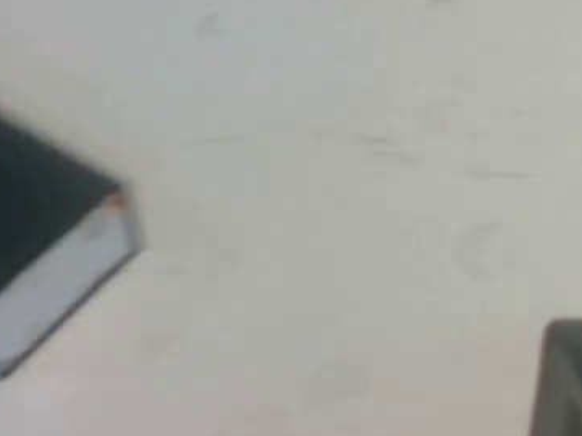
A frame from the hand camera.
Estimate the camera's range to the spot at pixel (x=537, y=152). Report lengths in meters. 0.386 m
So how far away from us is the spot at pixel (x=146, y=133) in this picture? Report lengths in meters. 0.408 m
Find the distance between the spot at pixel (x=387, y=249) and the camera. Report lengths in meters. 0.356 m
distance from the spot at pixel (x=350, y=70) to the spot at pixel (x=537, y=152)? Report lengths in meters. 0.088 m
